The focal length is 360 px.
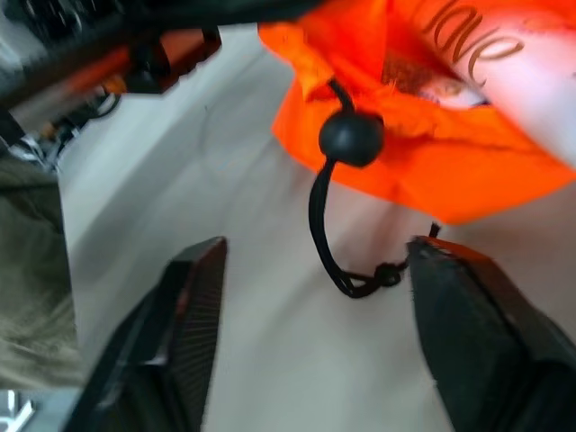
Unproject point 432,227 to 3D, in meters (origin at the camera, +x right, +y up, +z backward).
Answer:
(0.053, -0.004, -0.127)

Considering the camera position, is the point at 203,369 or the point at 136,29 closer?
the point at 203,369

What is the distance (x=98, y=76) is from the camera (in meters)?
0.111

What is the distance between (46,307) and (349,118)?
19.18 inches

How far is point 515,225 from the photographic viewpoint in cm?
11.1

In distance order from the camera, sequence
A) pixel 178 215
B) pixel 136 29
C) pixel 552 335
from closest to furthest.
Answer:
pixel 552 335 → pixel 136 29 → pixel 178 215

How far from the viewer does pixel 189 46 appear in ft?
0.422

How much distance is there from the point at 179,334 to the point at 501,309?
5.9cm

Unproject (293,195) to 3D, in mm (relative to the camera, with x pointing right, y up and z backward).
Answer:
(5, 10, -178)

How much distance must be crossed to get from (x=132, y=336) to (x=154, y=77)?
0.091 meters

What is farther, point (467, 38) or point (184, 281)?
point (467, 38)

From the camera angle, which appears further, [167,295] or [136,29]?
[136,29]

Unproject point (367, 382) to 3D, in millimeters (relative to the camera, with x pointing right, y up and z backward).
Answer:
(25, -49, -104)

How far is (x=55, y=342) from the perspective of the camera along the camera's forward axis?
1.493 ft

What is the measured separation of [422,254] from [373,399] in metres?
0.044

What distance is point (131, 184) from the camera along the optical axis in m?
0.304

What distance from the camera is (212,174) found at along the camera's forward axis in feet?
0.771

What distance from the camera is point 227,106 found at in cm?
27.2

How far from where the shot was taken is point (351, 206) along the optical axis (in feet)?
0.503

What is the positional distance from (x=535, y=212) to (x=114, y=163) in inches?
14.01

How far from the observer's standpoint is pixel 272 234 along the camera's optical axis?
17.1 cm

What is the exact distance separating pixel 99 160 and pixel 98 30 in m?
0.327

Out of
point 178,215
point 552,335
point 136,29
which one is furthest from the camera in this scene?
point 178,215
